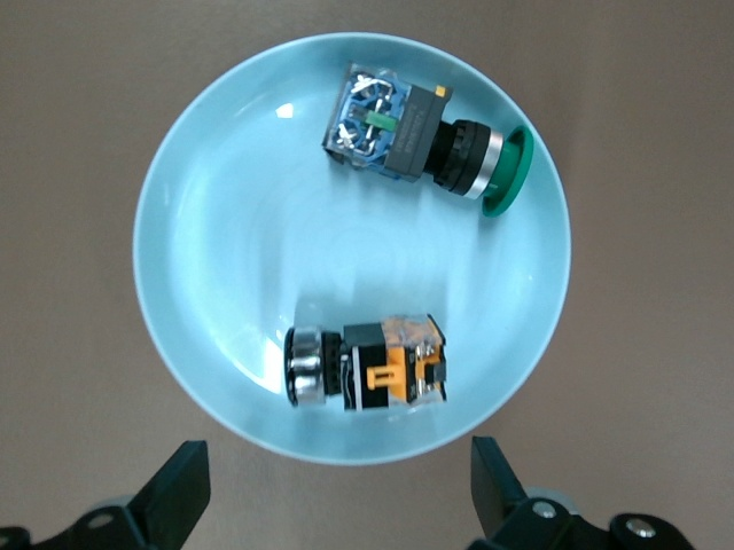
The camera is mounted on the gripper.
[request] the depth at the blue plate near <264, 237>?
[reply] 199 mm
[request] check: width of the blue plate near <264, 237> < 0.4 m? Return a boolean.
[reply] true
